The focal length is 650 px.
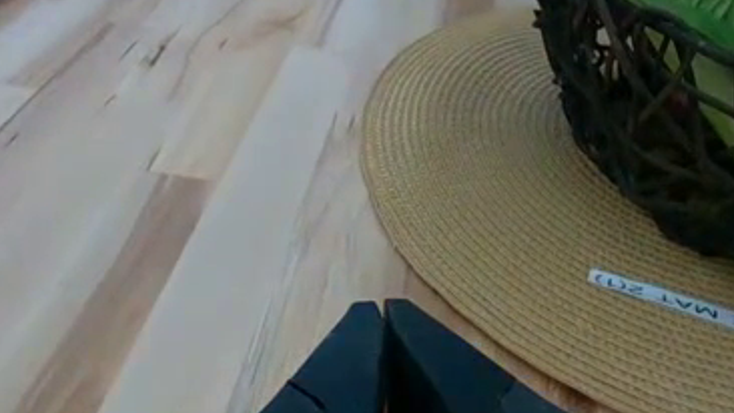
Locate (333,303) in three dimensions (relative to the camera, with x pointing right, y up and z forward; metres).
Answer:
(-0.014, -0.041, 0.273)

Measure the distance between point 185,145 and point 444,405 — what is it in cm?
30.2

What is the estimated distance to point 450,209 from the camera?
1.059ft

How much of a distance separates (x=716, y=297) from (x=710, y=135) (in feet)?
0.24

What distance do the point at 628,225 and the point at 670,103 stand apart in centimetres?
7.8

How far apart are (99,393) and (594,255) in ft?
0.72

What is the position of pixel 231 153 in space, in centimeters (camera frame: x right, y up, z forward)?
(-7.3, 2.8, 34.4)

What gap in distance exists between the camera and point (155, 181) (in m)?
0.32

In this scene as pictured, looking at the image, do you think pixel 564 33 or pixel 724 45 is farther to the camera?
pixel 564 33

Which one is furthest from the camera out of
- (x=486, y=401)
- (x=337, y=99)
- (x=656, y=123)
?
(x=337, y=99)

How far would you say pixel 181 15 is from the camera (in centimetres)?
46.2

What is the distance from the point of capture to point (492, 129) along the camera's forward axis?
378mm

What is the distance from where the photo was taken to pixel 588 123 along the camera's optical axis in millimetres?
333

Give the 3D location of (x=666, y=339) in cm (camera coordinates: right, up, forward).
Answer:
(12.1, -5.4, 27.1)

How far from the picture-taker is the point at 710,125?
0.26m

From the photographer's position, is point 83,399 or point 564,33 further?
point 564,33

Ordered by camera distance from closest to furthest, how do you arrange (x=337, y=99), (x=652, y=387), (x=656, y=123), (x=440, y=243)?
1. (x=652, y=387)
2. (x=656, y=123)
3. (x=440, y=243)
4. (x=337, y=99)

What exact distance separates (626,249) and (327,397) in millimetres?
270

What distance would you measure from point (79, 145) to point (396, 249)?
181 mm

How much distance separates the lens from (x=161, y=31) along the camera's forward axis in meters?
0.44

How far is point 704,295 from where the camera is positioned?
0.29 m

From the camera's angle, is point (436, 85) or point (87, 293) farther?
point (436, 85)

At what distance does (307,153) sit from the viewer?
349 mm
